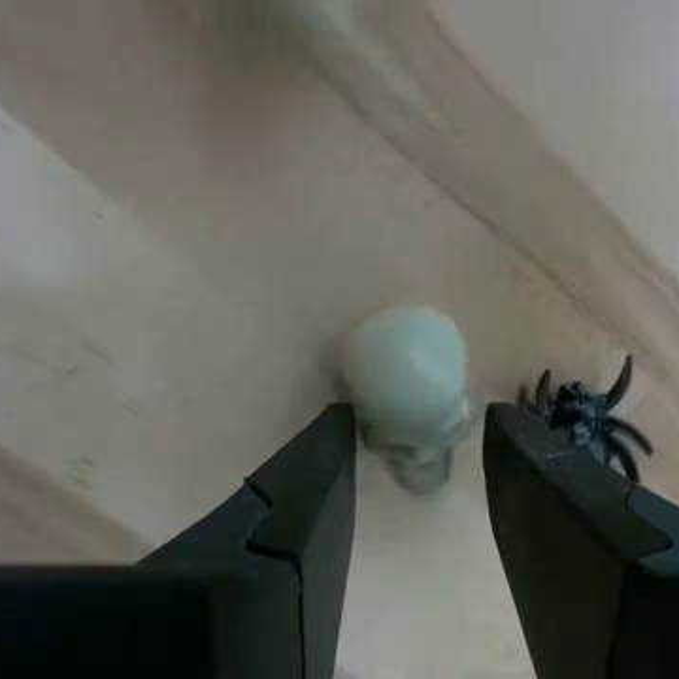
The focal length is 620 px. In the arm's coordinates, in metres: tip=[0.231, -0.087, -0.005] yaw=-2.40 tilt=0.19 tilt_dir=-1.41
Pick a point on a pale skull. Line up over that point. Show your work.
Pale skull: pixel (410, 389)
Spot straight below the gripper: (435, 439)
Gap right in the image ≈ -0.005 m
Gap up in the image ≈ 0.010 m
Image right, in the arm's axes = (cos(yaw), sin(yaw)) = (cos(-2.40), sin(-2.40)) = (-0.737, -0.675)
Image up, in the arm's axes = (-sin(yaw), cos(yaw)) = (0.675, -0.737)
Move = gap right · image right + gap up · image up = -0.005 · (-0.737, -0.675) + 0.010 · (0.675, -0.737) = (0.010, -0.004) m
Target = tip + move = (0.231, -0.087) + (0.010, -0.004) = (0.241, -0.091) m
Distance to move = √(0.010² + (-0.004)²) = 0.011 m
Lined up before the move (within 0.02 m)? 0.011 < 0.02, so yes
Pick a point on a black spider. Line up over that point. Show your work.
Black spider: pixel (591, 415)
Spot straight below the gripper: (435, 439)
Gap right in the image ≈ 0.030 m
Gap up in the image ≈ 0.003 m
Image right, in the arm's axes = (cos(yaw), sin(yaw)) = (cos(-2.40), sin(-2.40)) = (-0.737, -0.675)
Image up, in the arm's axes = (-sin(yaw), cos(yaw)) = (0.675, -0.737)
Move = gap right · image right + gap up · image up = 0.030 · (-0.737, -0.675) + 0.003 · (0.675, -0.737) = (-0.020, -0.022) m
Target = tip + move = (0.231, -0.087) + (-0.020, -0.022) = (0.211, -0.109) m
Distance to move = √((-0.020)² + (-0.022)²) = 0.030 m
Lined up before the move (within 0.02 m)? 0.030 ≥ 0.02, so no
